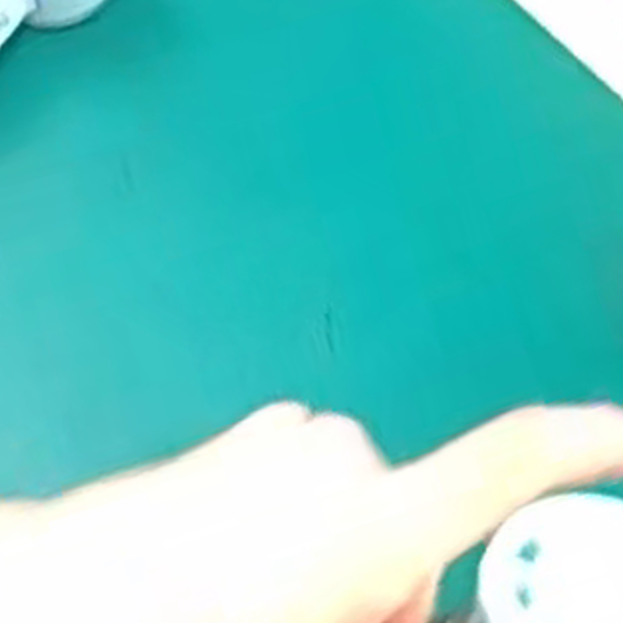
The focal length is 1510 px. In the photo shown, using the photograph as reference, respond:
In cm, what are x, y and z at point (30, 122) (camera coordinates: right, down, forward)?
(-10.0, -6.7, 53.2)

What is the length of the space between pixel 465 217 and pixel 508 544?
0.178m

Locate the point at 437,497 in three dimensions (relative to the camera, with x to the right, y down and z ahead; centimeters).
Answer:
(2.8, 4.1, 34.1)

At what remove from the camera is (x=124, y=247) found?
0.540m

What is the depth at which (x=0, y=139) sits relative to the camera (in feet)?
1.729

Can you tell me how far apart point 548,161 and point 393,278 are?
72 mm

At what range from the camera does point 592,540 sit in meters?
0.407

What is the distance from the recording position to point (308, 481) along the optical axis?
0.345m

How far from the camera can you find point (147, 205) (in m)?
0.545

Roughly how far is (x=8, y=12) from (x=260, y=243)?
12.3 centimetres

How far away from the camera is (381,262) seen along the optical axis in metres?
0.554

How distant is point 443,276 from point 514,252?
0.027 meters

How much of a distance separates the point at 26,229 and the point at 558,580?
0.231m

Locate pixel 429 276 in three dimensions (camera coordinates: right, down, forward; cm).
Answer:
(4.3, -1.3, 55.3)

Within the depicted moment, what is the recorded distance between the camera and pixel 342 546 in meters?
0.338

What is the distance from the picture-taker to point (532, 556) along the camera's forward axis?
0.404m

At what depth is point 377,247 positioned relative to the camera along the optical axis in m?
0.555
